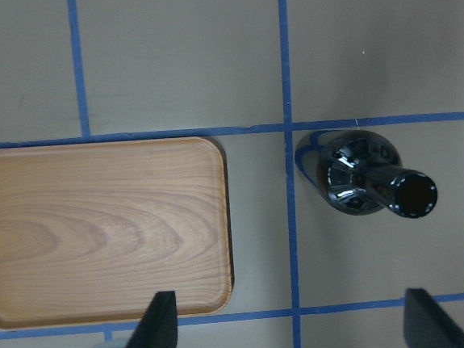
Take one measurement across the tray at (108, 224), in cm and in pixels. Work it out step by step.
Real span ≈ 22.4 cm
Opposite edges: (105, 143), (116, 320)
Span in pixels = √((116 − 105)² + (320 − 143)²) = 177 px
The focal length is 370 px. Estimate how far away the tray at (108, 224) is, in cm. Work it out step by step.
Depth = focal length × real span / span in pixels = 370 × 22.4 / 177 = 46.8 cm
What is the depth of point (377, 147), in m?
0.301
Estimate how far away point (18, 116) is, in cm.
44.0
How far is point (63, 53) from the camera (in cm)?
43.4
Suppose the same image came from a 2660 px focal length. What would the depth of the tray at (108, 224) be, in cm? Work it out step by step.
Depth = focal length × real span / span in pixels = 2660 × 22.4 / 177 = 336.6 cm
